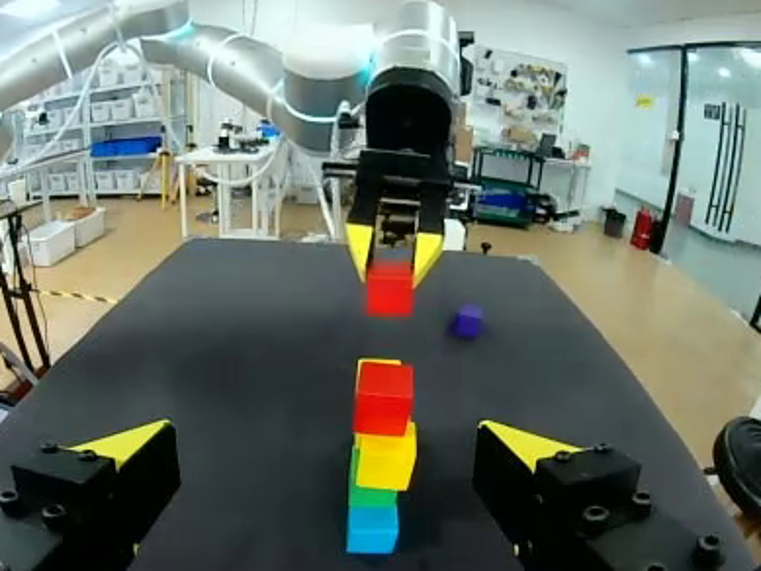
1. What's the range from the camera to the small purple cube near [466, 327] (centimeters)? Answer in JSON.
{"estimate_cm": 48.5}
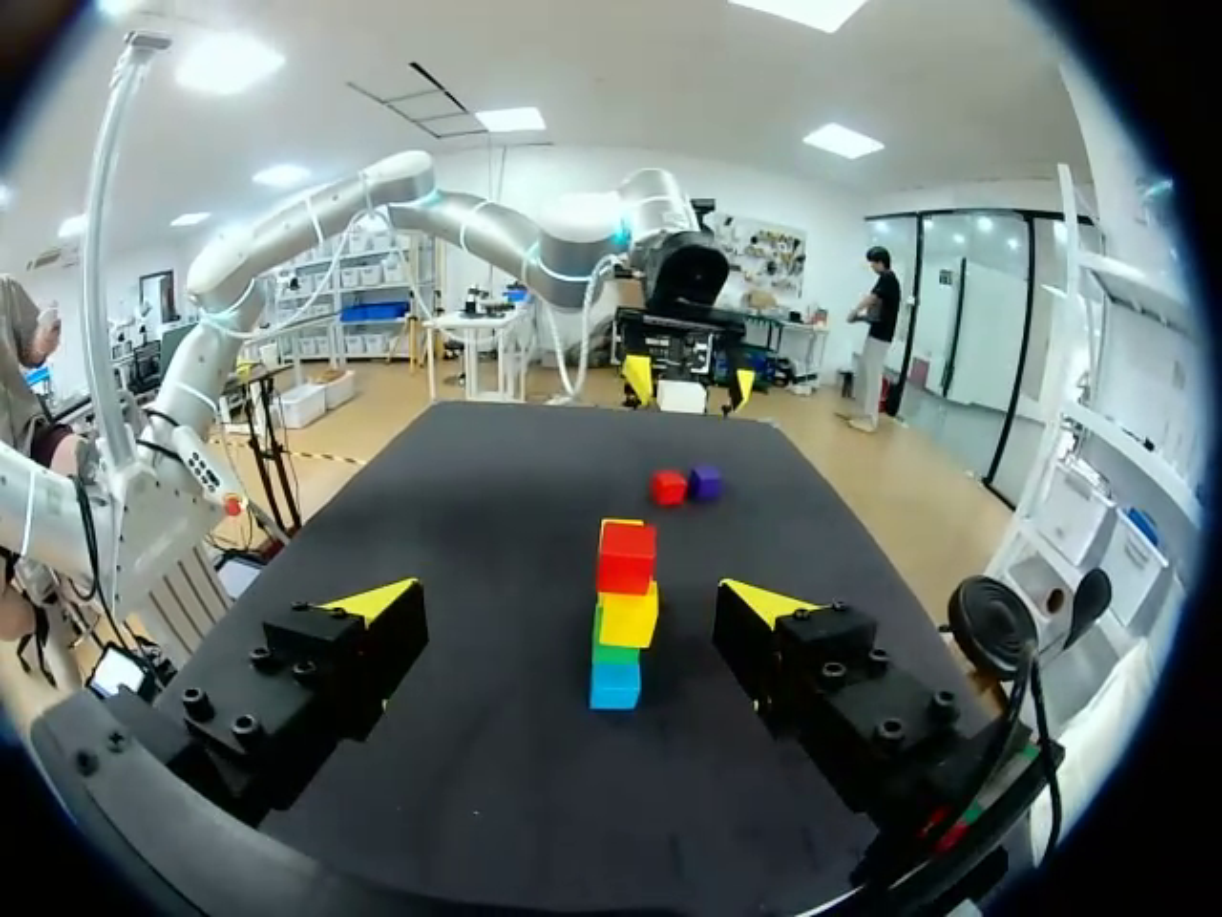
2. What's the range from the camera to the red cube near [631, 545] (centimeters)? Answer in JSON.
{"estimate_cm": 21.6}
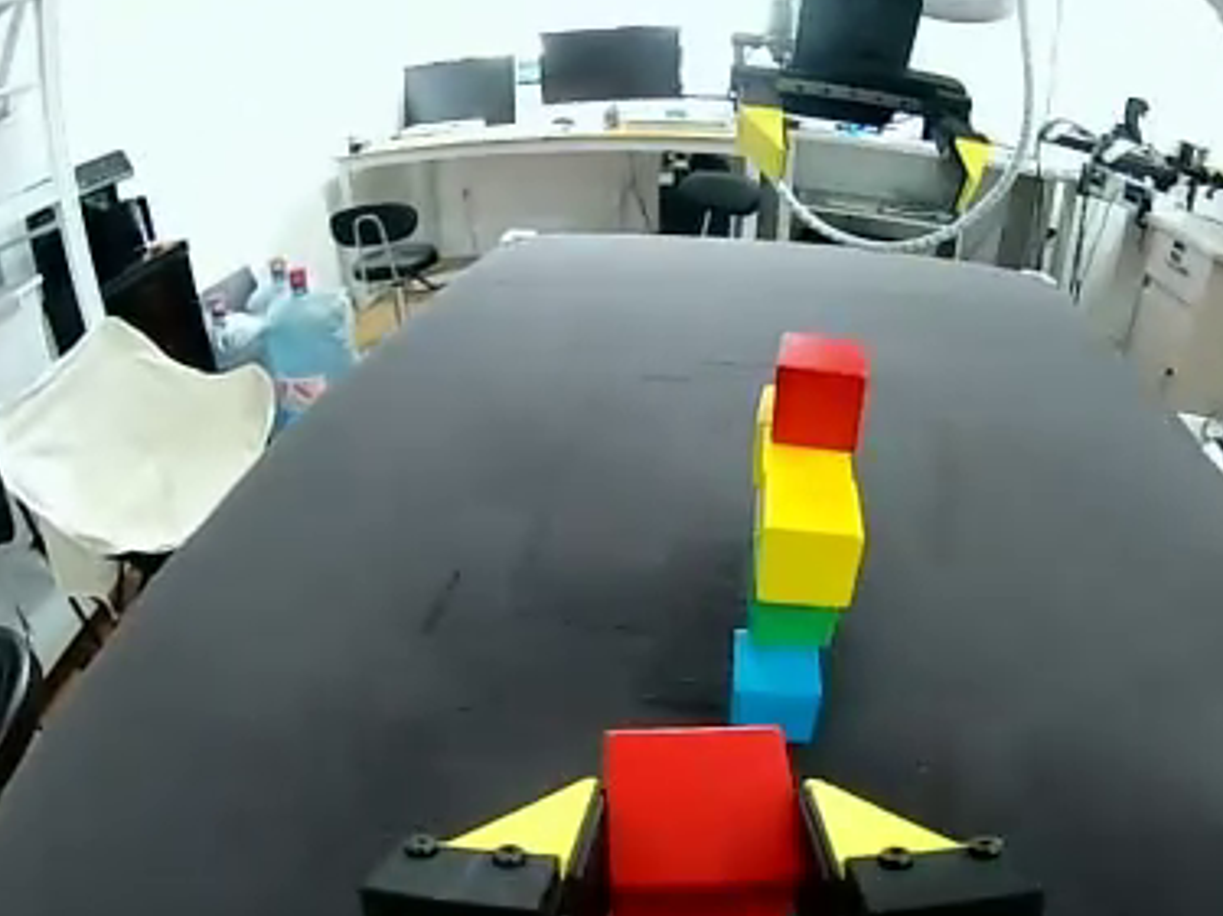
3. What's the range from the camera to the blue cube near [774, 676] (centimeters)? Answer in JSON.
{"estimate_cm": 23.4}
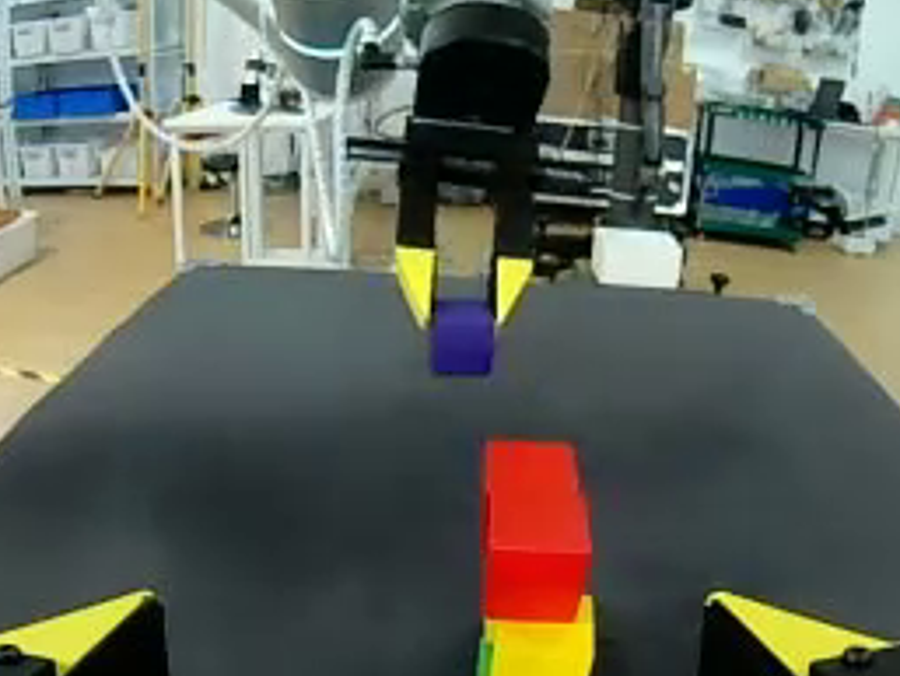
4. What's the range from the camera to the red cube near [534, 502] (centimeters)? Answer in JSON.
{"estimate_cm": 22.9}
